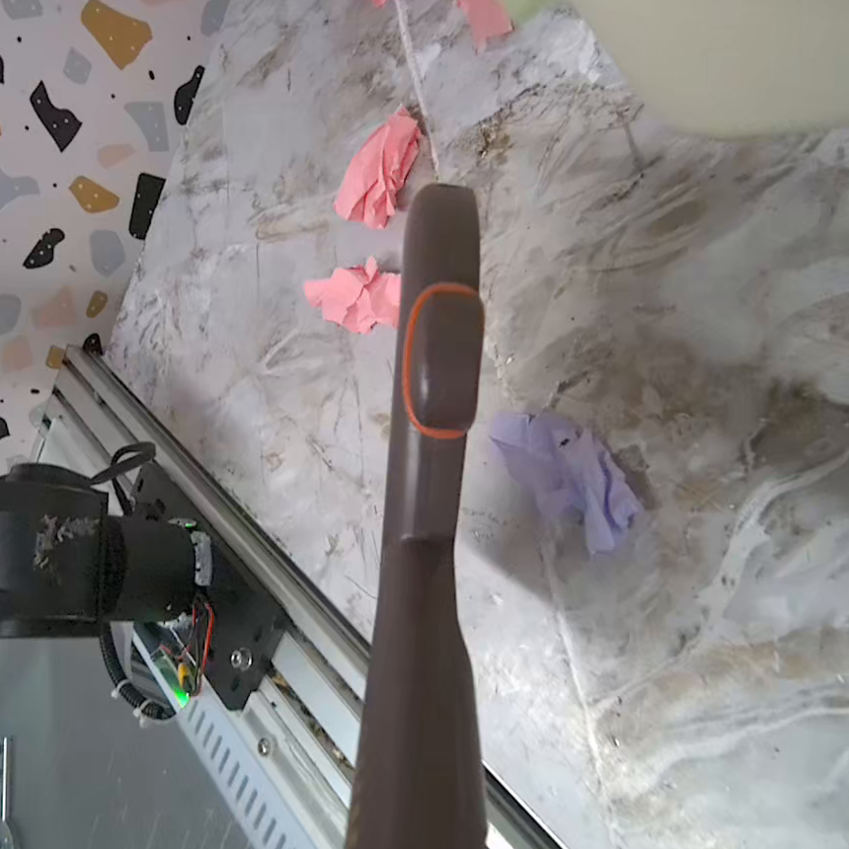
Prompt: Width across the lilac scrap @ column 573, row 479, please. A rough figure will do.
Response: 39mm

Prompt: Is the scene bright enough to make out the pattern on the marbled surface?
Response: Yes, the lighting is bright enough to see the marbled pattern clearly.

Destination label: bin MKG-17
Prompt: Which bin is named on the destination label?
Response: Bin MKG-17

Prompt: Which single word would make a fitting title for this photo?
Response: Robotics

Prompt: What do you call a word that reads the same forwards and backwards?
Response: A palindrome

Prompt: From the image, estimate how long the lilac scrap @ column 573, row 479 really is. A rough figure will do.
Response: 79mm

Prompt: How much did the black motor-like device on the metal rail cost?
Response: The photo gives no way to tell what it cost.

